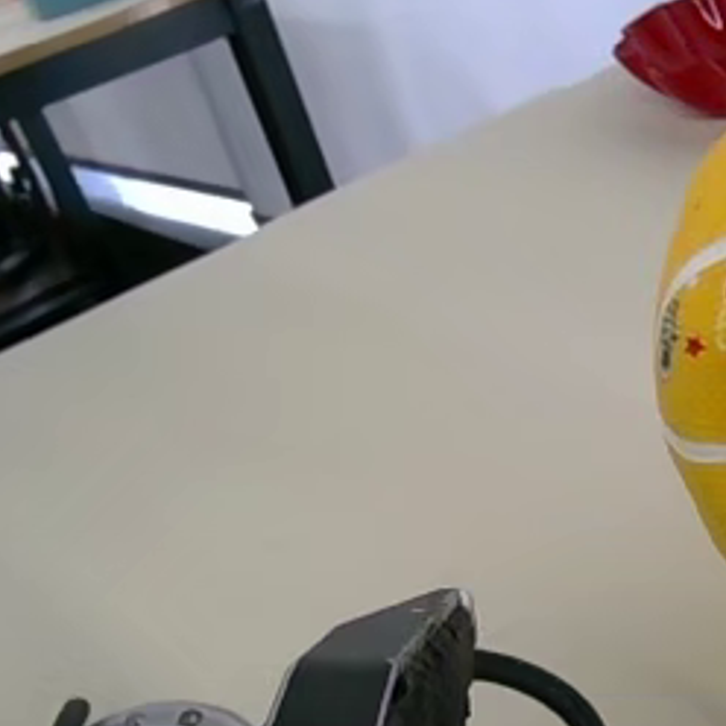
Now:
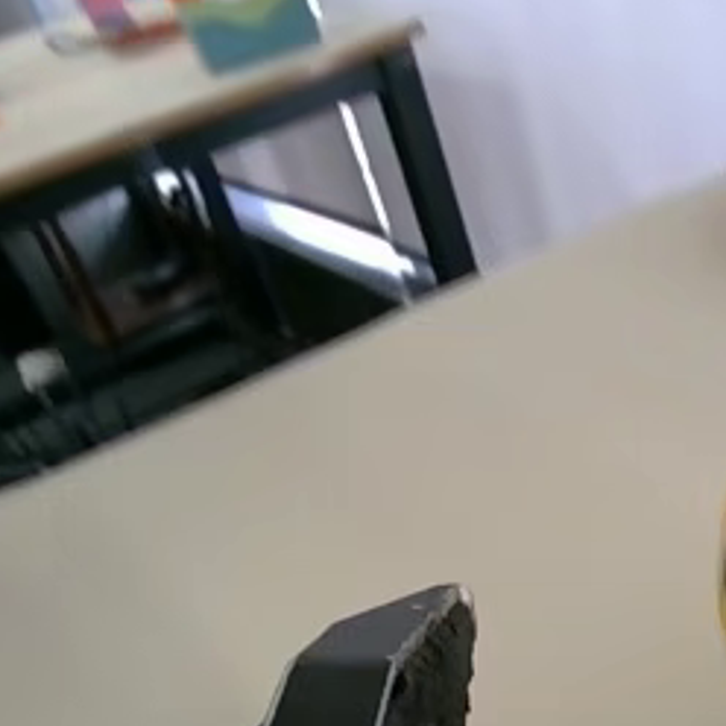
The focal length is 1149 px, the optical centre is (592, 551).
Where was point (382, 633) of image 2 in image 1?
on the gripper
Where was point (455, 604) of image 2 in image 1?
on the gripper
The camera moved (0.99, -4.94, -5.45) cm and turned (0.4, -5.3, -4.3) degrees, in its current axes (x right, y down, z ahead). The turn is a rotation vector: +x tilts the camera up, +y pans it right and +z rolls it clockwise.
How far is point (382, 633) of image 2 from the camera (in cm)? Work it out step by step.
Same point in image 1: it moves with the camera, so can't triangulate
Depth ≈ 8.0 cm
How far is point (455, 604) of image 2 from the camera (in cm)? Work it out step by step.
Same point in image 1: it moves with the camera, so can't triangulate
Depth ≈ 8.9 cm
